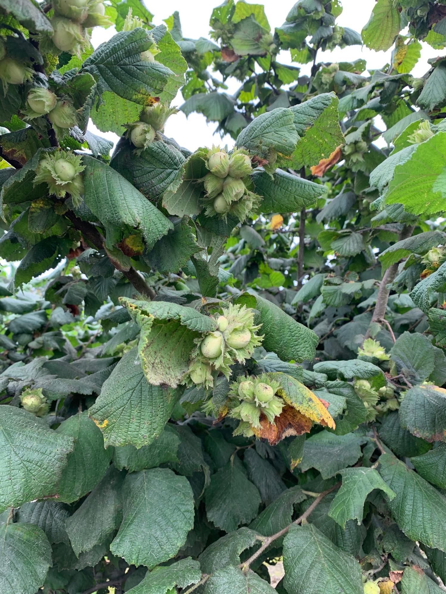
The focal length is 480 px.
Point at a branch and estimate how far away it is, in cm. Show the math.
Location: (384, 284)
Endpoints: (365, 339), (408, 225)
Apparent size = sqrt((408 - 365)**2 + (339 - 225)**2) = 122 px
Physical size ~ 20.2 cm
Depth = focal length * physical size / apparent size = 480 * 20.2 / 122 = 79.5 cm
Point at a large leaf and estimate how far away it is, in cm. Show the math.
Location: (154, 516)
Endpoints: (137, 565), (169, 470)
Apparent size = sqrt((169 - 137)**2 + (565 - 470)**2) = 100 px
Physical size ~ 10.9 cm
Depth = focal length * physical size / apparent size = 480 * 10.9 / 100 = 52.3 cm
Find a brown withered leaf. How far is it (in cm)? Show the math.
Location: (283, 426)
Endpoints: (254, 433), (310, 418)
Apparent size = sqrt((310 - 254)**2 + (433 - 418)**2) = 58 px
Physical size ~ 5.3 cm
Depth = focal length * physical size / apparent size = 480 * 5.3 / 58 = 43.9 cm
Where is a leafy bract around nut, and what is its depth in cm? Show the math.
Location: (226, 342)
Endpoints: (189, 384), (252, 310)
Apparent size = sqrt((252 - 189)**2 + (384 - 310)**2) = 97 px
Physical size ~ 7.9 cm
Depth = focal length * physical size / apparent size = 480 * 7.9 / 97 = 39.1 cm
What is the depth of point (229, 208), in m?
0.43
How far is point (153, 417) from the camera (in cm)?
39.0
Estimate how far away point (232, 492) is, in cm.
64.5
